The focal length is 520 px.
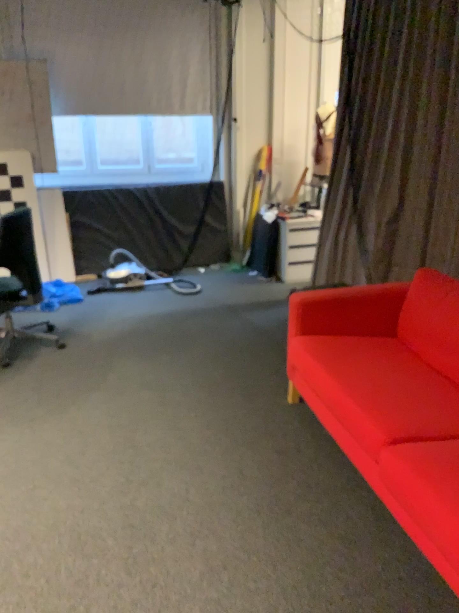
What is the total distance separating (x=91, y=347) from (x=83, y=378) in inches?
18.3

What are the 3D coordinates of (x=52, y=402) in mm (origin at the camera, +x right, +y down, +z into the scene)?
(-989, 575, 2902)

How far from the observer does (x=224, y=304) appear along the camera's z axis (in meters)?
4.41

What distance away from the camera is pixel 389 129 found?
3.37 m

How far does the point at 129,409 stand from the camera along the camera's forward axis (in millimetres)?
2820

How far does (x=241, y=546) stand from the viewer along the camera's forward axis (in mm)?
1910

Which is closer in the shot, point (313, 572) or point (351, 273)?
point (313, 572)

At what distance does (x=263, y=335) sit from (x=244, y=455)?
144 cm

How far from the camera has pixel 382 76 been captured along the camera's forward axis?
3416mm

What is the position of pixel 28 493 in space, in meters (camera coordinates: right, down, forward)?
(-0.85, 0.82, 2.20)

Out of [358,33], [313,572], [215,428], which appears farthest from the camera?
[358,33]

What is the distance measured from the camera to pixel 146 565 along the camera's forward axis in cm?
183

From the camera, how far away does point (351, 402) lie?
2.09 metres

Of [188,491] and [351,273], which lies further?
[351,273]

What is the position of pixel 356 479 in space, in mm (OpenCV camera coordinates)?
(555, 778, 2246)

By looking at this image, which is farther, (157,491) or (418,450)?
(157,491)

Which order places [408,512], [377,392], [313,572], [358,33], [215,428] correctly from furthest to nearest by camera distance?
[358,33], [215,428], [377,392], [313,572], [408,512]

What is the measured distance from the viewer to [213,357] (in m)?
3.45

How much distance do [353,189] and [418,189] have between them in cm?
59

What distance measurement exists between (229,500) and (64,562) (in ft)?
2.19

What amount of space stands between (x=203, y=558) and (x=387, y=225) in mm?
2426

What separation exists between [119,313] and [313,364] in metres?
2.23

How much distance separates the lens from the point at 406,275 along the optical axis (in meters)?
3.40
